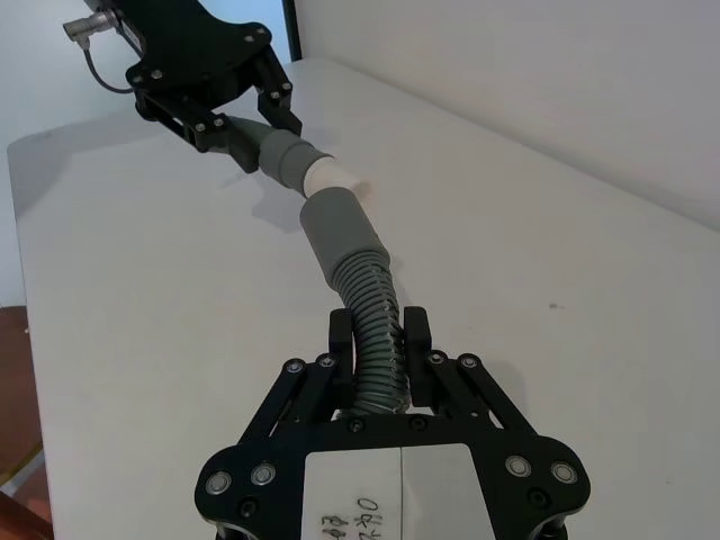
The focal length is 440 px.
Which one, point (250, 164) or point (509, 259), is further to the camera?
point (509, 259)

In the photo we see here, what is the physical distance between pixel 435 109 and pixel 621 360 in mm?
389

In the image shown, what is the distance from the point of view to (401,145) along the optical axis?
0.505 metres

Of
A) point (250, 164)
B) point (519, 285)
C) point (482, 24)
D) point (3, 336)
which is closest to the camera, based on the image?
point (250, 164)

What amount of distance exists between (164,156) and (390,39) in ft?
1.113

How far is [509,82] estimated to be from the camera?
47.4cm

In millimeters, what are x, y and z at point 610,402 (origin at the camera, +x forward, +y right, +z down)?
(259, 146, 78)

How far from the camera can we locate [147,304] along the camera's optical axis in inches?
13.36

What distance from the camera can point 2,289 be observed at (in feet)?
2.806

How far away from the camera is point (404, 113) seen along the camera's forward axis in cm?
55.9

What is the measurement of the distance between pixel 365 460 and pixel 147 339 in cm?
25.6

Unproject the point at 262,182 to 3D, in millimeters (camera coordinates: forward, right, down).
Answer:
(448, -101, -88)

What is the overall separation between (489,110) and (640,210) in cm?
21.5

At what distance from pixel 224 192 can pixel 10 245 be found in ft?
2.049

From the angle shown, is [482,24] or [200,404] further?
[482,24]

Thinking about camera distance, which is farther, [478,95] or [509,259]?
[478,95]

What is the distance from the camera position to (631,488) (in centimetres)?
22.1

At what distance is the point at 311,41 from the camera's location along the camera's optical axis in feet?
2.586

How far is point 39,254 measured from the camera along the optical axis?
0.396m

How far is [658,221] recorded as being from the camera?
36.4 centimetres

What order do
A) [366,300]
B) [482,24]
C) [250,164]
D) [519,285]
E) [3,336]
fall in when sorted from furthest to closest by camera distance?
[3,336] > [482,24] > [519,285] > [250,164] > [366,300]

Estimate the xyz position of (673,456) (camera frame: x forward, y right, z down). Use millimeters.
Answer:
(232, 165, 99)

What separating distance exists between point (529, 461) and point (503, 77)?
0.465 metres
